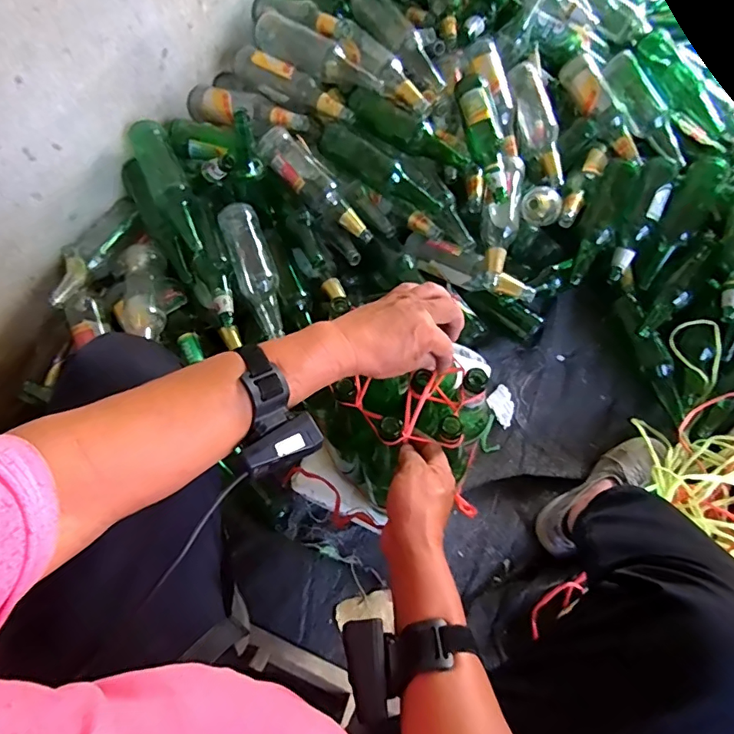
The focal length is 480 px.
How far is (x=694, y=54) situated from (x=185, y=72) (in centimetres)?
104.4

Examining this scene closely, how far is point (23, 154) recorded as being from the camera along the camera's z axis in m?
0.72

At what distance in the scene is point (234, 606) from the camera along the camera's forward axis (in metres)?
0.71

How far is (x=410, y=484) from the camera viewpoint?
0.46 meters

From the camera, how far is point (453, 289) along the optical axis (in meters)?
0.97

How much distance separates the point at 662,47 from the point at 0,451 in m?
1.27

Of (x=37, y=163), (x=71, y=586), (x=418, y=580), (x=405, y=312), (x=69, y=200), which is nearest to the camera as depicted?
(x=71, y=586)

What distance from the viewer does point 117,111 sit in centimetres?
81.4

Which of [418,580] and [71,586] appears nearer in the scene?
[71,586]

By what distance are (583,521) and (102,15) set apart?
1.02m

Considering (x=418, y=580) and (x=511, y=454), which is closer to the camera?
(x=418, y=580)

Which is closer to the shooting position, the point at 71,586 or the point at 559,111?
the point at 71,586

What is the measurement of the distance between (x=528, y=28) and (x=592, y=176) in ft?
1.07

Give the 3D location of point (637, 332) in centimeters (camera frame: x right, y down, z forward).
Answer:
(48.3, -6.1, 86.2)

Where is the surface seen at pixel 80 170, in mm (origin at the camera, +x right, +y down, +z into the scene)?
(-482, -330, 812)

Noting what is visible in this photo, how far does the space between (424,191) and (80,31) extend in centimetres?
57.7

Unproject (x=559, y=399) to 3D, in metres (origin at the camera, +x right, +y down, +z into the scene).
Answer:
(0.362, 0.061, 0.909)

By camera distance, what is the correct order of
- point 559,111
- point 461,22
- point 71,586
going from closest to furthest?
point 71,586 < point 461,22 < point 559,111

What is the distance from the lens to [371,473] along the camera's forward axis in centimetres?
60.6

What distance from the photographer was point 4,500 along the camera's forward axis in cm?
28.2

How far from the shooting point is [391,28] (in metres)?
0.97

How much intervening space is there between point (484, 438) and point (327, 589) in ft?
1.23

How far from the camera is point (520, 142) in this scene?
0.99 meters
